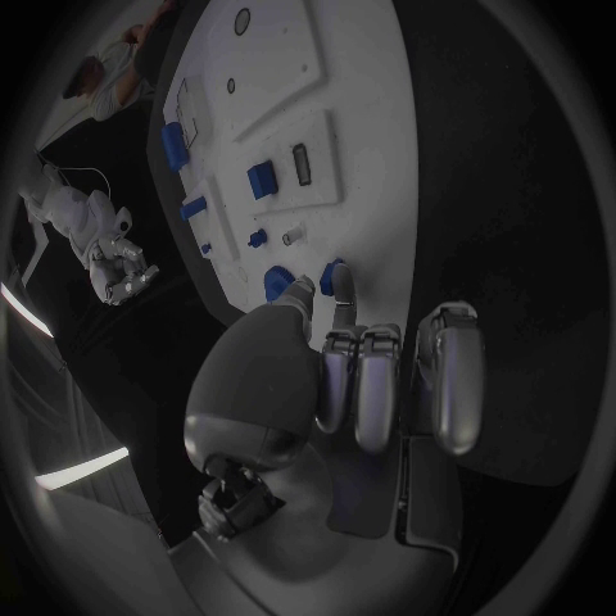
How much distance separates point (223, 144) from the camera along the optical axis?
153 millimetres

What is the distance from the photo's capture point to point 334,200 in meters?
0.112

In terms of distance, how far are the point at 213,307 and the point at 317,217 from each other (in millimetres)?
568

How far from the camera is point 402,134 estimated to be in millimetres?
71

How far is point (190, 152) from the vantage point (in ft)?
0.646

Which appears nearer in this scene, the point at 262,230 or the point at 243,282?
the point at 262,230

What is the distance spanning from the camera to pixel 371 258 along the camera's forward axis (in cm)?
12.6

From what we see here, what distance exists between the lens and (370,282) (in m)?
0.138

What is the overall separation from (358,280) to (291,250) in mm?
75

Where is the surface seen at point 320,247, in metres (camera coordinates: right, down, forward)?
(0.008, -0.044, 0.153)

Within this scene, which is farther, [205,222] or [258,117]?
[205,222]

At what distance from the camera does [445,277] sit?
0.099 metres

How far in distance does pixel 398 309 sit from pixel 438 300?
0.033 meters

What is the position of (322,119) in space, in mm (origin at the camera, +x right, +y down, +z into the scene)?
(7, -94, 84)

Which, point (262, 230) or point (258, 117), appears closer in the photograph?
point (258, 117)

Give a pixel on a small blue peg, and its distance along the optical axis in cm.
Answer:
[329, 279], 13.0 cm

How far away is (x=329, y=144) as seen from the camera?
0.092 m

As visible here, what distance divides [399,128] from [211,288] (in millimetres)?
541
